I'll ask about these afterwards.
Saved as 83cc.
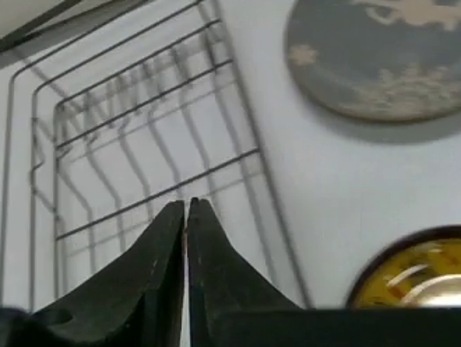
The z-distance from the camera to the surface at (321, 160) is 45 centimeters.
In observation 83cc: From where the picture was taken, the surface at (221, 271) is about 10 centimeters away.
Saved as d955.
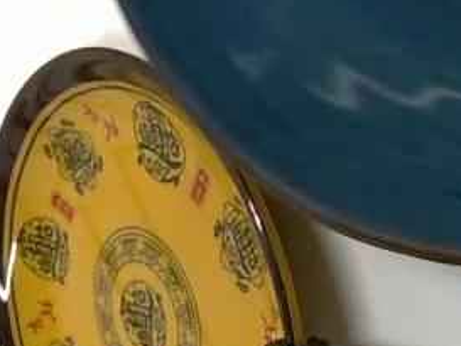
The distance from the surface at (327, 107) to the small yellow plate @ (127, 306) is 10 centimeters.
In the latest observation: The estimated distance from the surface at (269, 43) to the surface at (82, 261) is 11 centimeters.
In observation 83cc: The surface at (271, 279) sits 9 centimeters from the camera.
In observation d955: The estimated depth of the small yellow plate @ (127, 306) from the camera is 20 centimeters.
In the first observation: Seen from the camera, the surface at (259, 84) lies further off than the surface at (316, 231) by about 10 centimeters.
